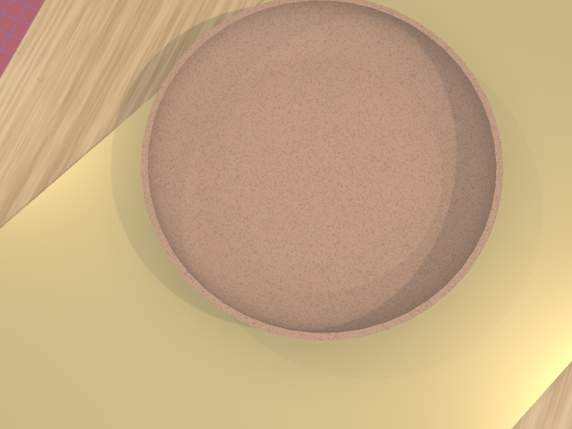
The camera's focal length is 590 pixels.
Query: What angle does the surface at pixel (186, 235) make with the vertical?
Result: 54°
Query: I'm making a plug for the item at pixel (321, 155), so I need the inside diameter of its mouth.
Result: 17.8cm
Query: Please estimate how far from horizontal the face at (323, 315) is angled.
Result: 35°
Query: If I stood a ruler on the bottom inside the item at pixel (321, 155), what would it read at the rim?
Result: 2.1cm
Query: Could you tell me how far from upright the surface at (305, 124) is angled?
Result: 90°
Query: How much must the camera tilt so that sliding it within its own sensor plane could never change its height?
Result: 13°
